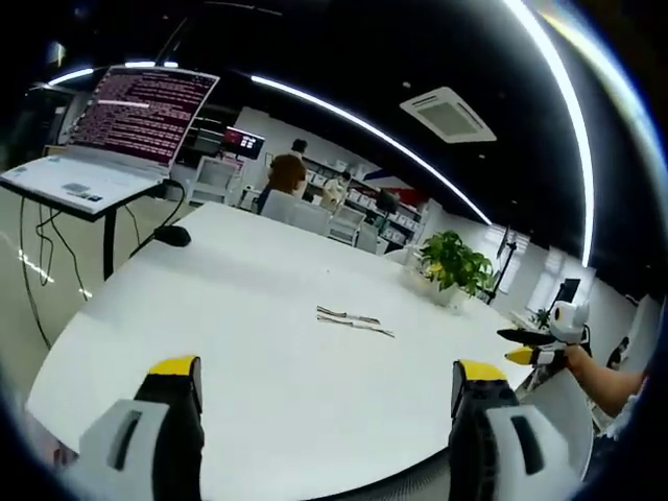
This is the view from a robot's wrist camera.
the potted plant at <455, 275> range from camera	32.9 in
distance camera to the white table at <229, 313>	12.2 in
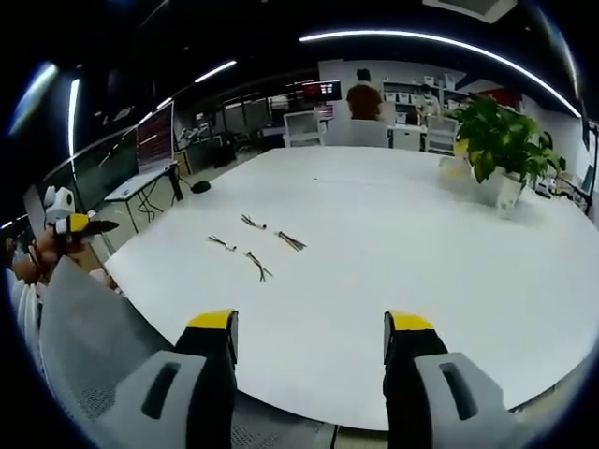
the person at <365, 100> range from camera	79.4 in
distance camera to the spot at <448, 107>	134.1 in
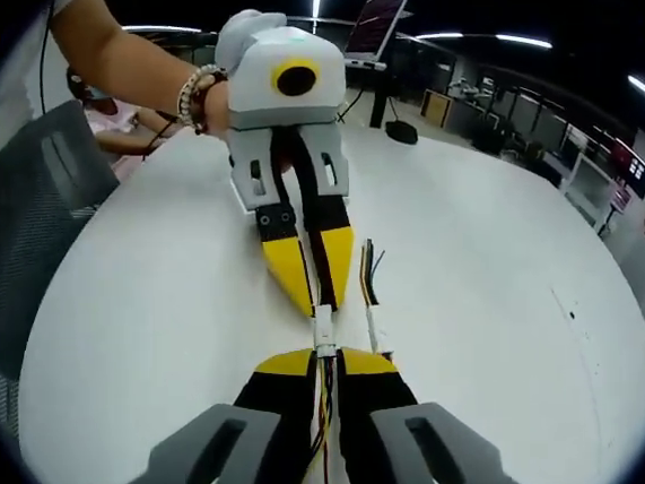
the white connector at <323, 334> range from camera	5.0 in
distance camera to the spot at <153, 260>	6.6 in
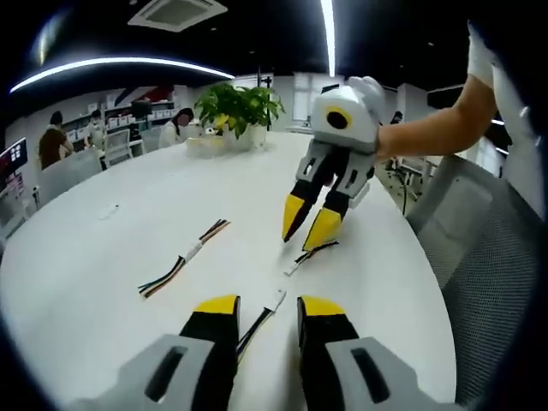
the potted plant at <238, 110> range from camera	24.1 in
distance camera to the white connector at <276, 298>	6.0 in
